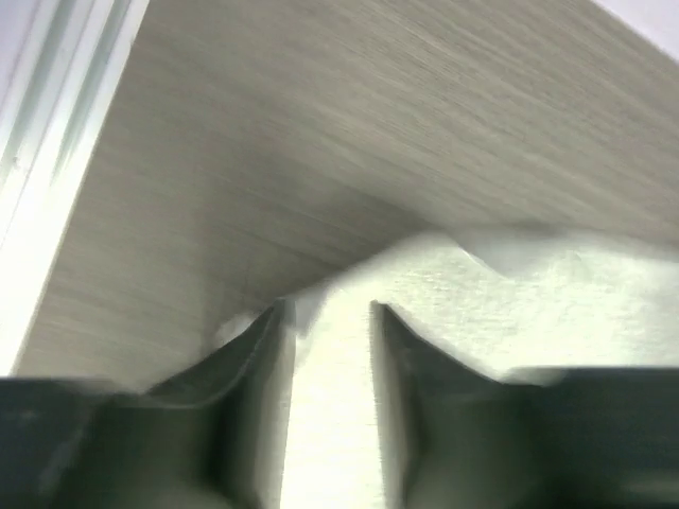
Does the TCP fall short of the metal rail located at [42, 159] after 0.05 meters along its heading?
Options: Yes | No
Yes
Does the TCP fall short of the napkin located at [509, 298] after 0.14 meters along its heading?
Options: No | Yes
No
Left or right: which way must the jaws travel to line up with the metal rail located at [42, 159]?
Options: left | right
left
